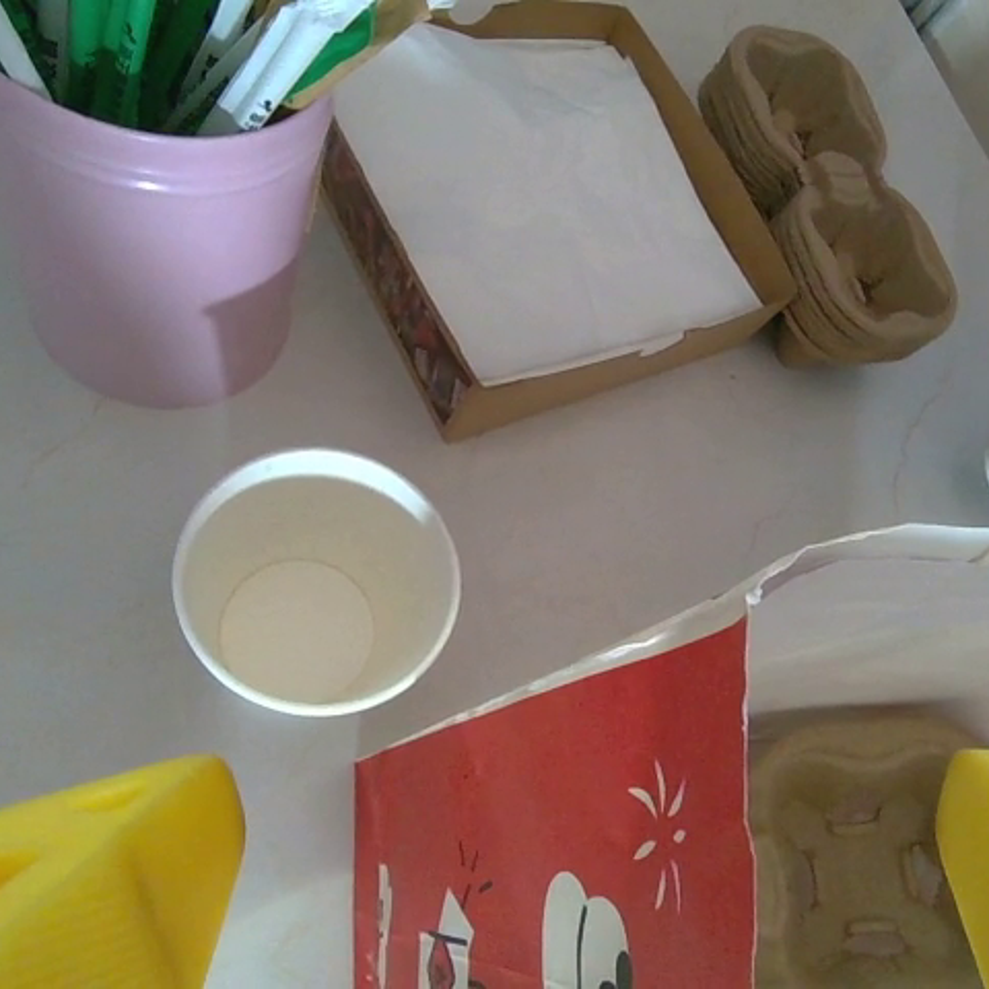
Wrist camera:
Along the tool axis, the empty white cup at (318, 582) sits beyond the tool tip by 22.4 centimetres.
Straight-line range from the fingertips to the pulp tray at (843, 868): 27.6 centimetres.
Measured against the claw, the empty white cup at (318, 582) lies left.
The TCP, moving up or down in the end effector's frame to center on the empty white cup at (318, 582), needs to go 11.1 centimetres down.
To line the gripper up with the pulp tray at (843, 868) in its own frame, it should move 10.4 centimetres right and 20.2 centimetres down.
